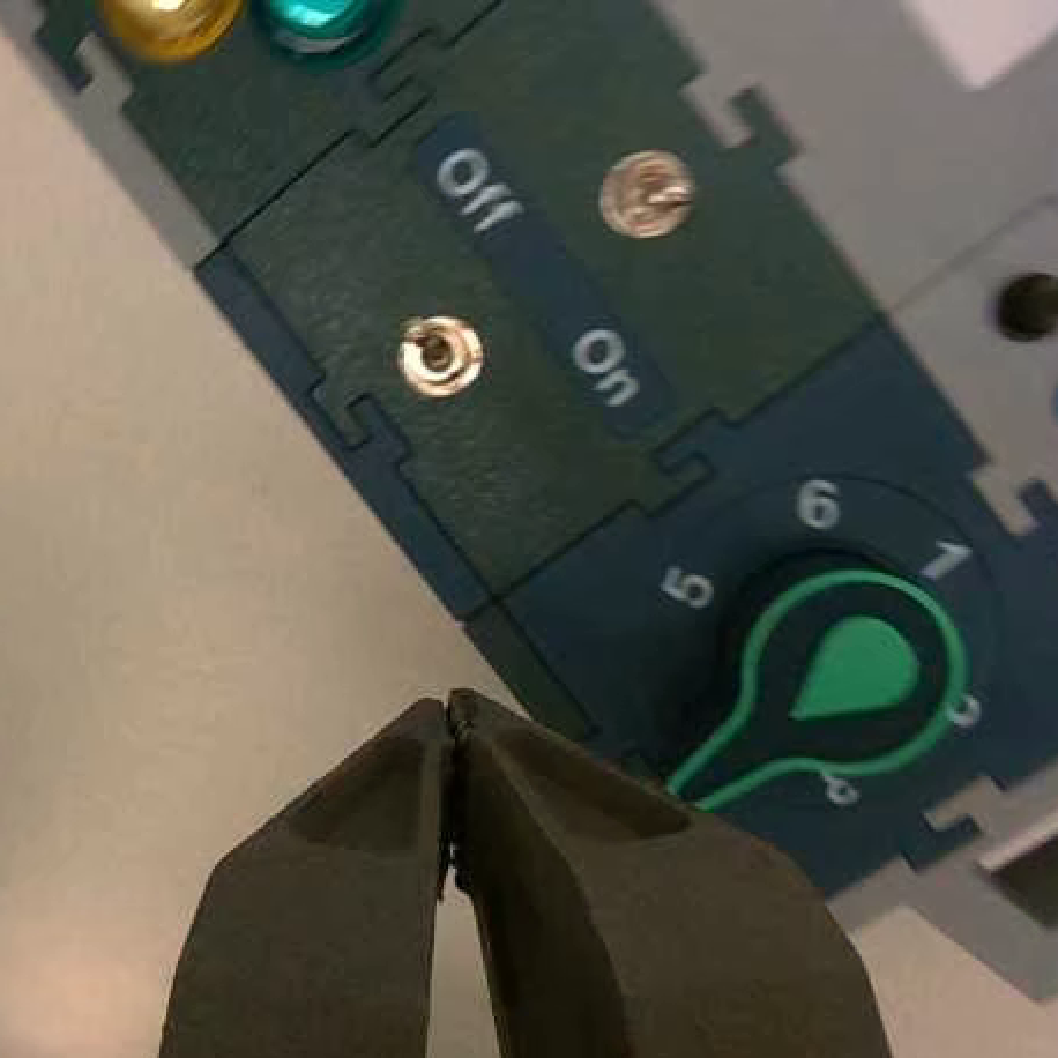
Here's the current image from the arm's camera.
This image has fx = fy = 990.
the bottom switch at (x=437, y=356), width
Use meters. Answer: 0.018 m
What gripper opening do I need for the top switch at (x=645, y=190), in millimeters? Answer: 19 mm
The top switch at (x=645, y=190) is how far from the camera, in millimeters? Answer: 201 mm
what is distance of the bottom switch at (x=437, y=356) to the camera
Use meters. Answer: 0.212 m
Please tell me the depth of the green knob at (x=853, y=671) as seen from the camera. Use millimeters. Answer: 189 mm
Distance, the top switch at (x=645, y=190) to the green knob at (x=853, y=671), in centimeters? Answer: 10.5 cm
